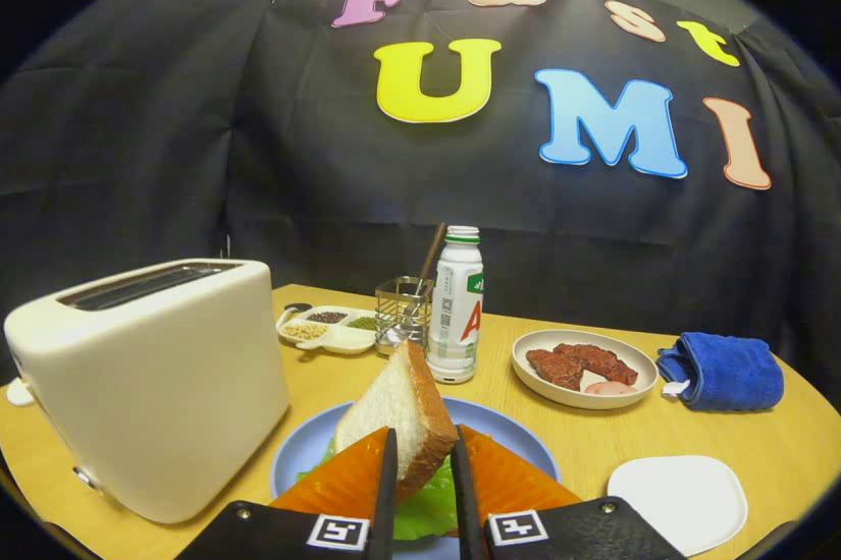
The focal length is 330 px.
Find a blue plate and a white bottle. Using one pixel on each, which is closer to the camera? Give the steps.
Blue plate: pixel (510, 439), depth ≈ 26.1 cm
White bottle: pixel (457, 306), depth ≈ 37.0 cm
Compare the depths: 26.1 < 37.0
Answer: blue plate
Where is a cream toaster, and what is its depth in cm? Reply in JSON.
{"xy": [149, 383], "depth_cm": 12.5}
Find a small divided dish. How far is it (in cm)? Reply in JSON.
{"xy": [326, 327], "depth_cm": 50.1}
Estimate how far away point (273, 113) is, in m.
0.74
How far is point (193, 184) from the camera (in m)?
0.73
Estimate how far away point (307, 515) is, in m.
0.06
